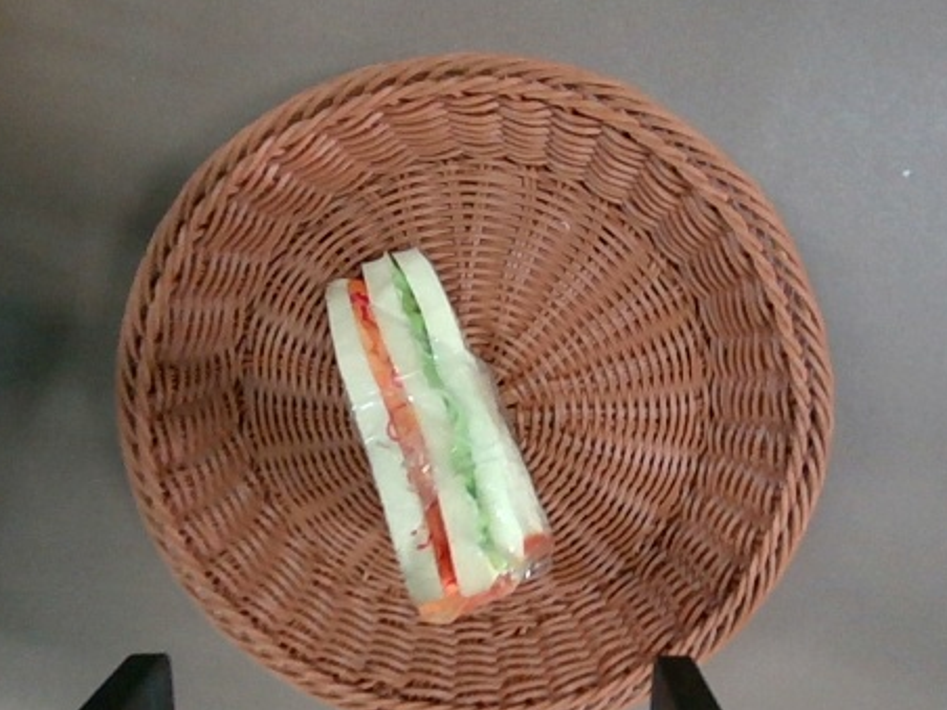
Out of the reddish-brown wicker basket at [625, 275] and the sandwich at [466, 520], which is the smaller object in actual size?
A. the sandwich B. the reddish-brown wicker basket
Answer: A. the sandwich
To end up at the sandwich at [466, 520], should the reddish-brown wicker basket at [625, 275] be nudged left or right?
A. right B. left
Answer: B. left
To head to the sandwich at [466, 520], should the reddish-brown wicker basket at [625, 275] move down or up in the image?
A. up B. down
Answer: B. down
